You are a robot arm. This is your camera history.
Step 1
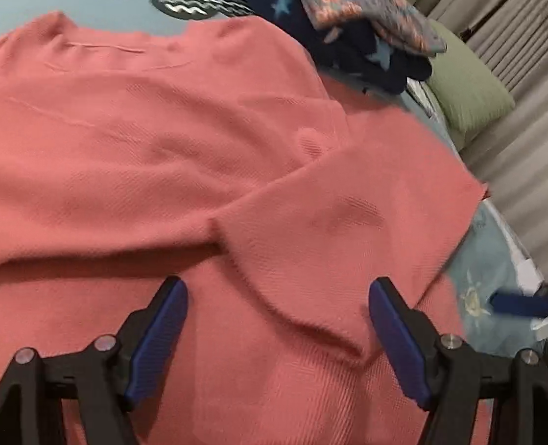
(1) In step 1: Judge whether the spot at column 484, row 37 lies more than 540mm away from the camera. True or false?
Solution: True
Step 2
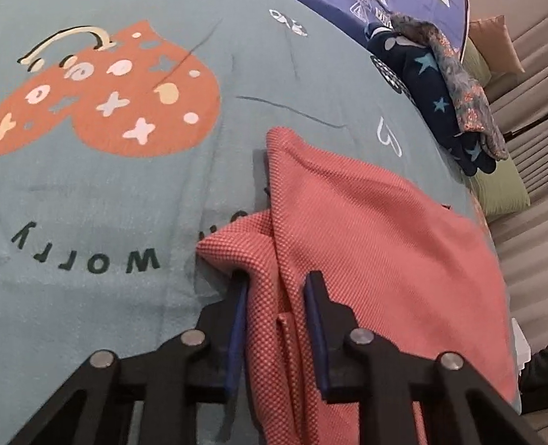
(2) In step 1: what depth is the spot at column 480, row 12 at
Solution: 824mm
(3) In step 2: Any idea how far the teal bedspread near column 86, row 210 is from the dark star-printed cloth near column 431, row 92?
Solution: 487mm
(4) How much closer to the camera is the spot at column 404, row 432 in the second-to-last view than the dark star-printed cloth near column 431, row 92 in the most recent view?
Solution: 288mm
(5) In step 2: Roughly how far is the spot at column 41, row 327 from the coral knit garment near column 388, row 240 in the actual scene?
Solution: 176mm
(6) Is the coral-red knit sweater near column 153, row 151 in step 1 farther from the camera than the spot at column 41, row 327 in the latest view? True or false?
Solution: True
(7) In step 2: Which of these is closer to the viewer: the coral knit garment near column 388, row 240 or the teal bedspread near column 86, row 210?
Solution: The teal bedspread
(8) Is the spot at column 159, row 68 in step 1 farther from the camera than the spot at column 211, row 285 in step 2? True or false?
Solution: True
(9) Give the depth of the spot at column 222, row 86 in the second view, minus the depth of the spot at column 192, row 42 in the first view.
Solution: -25mm
